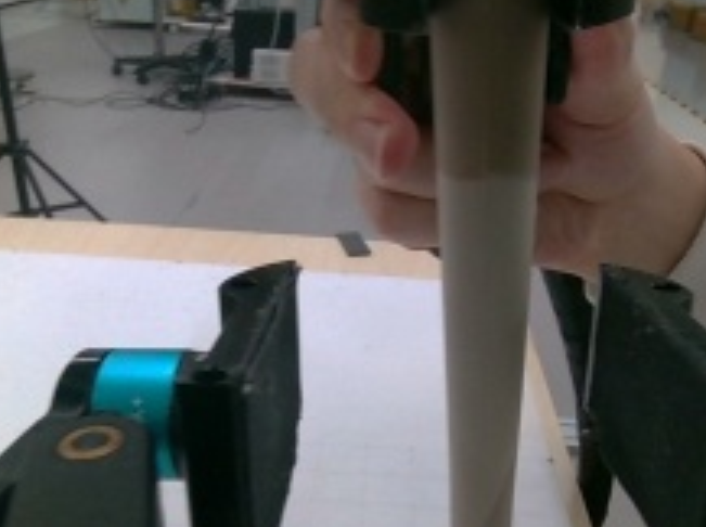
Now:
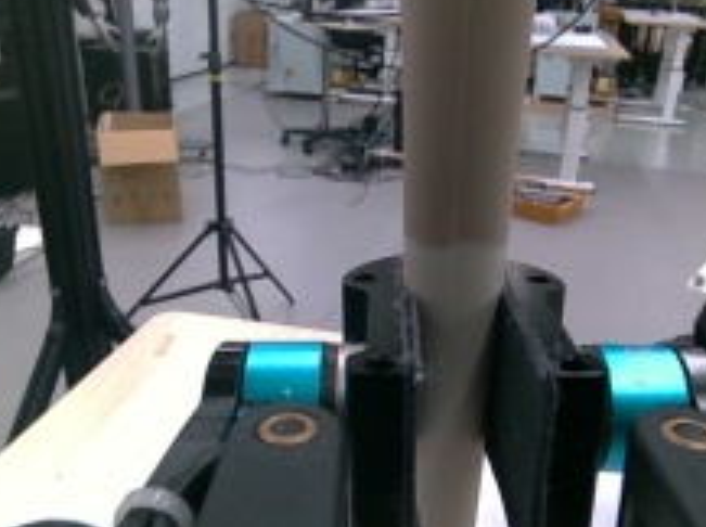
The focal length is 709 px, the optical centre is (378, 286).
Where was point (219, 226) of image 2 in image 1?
[11, 148]
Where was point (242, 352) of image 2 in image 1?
on the gripper
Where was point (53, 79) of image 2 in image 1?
out of view
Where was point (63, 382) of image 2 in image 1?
out of view
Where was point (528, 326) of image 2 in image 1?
on the gripper
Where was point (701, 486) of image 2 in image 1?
on the gripper
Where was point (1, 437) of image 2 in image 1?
out of view
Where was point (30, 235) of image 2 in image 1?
out of view
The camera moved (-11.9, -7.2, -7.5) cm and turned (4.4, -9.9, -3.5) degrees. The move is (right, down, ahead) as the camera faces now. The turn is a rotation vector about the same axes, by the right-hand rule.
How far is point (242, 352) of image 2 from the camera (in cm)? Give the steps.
Same point in image 1: it moves with the camera, so can't triangulate
Depth ≈ 8.8 cm
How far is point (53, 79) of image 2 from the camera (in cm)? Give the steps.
Same point in image 1: out of view, so can't triangulate
Depth ≈ 125.3 cm
